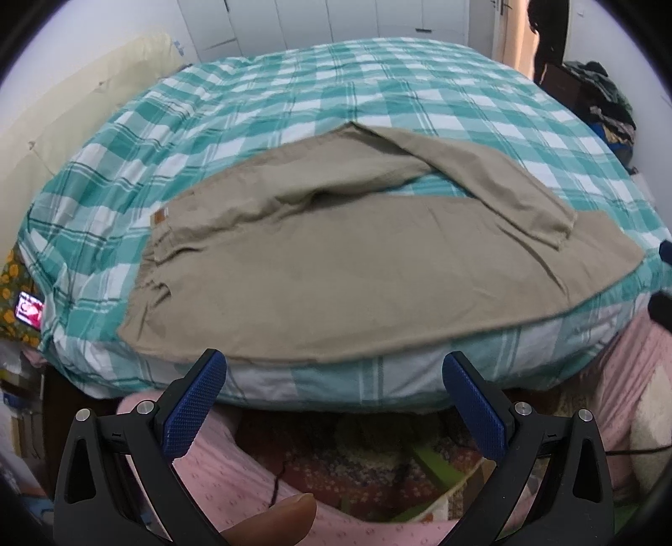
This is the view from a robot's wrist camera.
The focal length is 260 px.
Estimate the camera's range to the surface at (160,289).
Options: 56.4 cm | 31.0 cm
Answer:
31.0 cm
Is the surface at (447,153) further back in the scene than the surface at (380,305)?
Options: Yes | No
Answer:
Yes
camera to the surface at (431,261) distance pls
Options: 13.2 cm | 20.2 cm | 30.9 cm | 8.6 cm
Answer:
30.9 cm
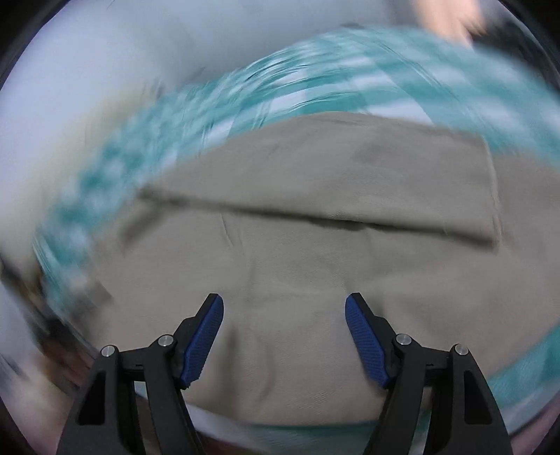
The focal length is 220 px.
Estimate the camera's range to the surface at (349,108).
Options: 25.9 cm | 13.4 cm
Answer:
25.9 cm
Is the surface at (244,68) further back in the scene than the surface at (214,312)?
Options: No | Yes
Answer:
Yes
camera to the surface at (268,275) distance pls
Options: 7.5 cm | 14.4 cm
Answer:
14.4 cm
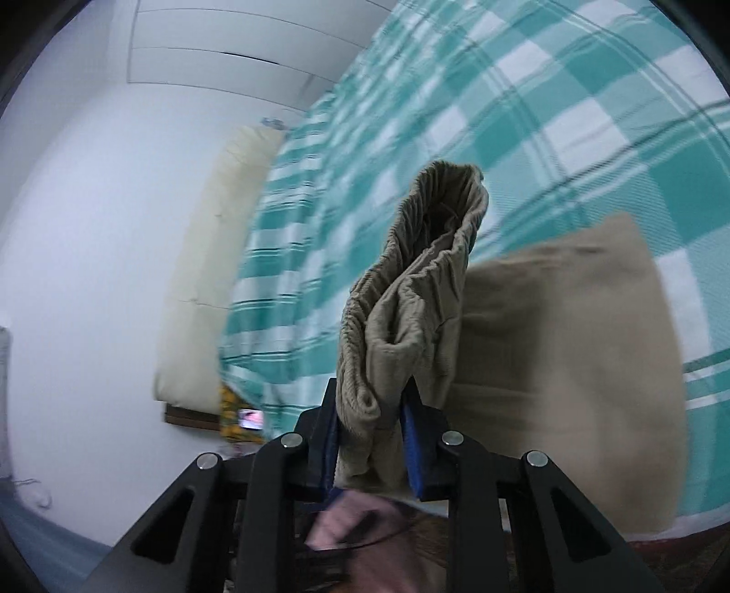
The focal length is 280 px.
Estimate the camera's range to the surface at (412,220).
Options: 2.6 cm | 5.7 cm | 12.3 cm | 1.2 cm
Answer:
12.3 cm
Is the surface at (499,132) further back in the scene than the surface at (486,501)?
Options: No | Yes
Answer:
Yes
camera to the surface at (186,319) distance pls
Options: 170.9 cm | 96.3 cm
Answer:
96.3 cm
